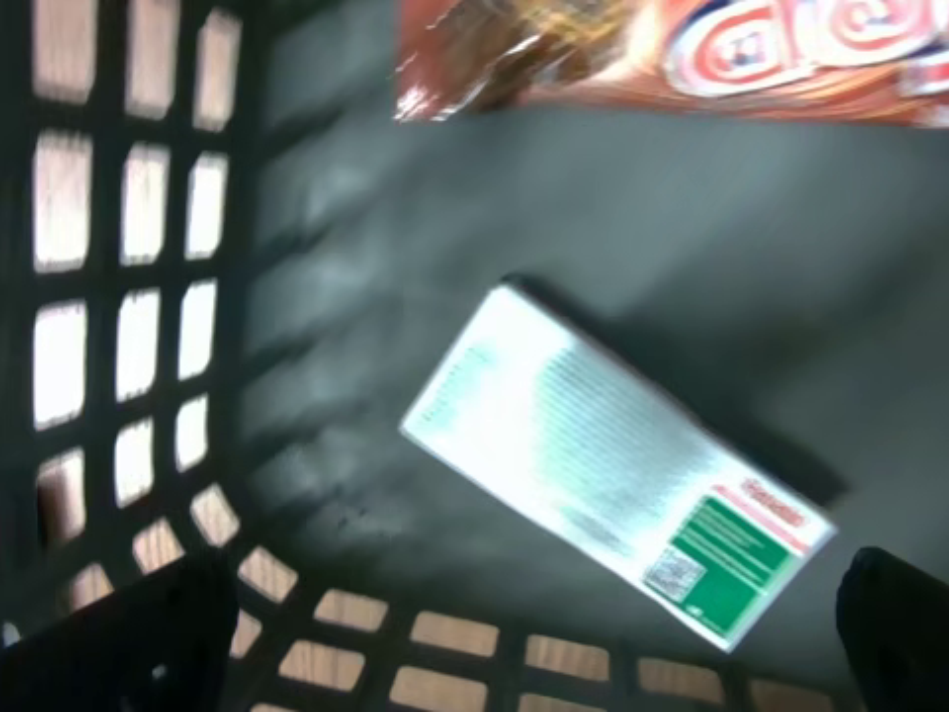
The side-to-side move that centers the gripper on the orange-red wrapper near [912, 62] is 9.5 cm to the right.
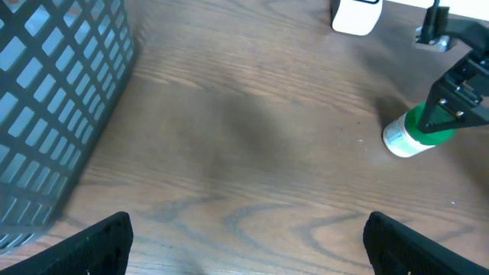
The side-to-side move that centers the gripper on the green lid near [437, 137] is 28.1 cm to the right.
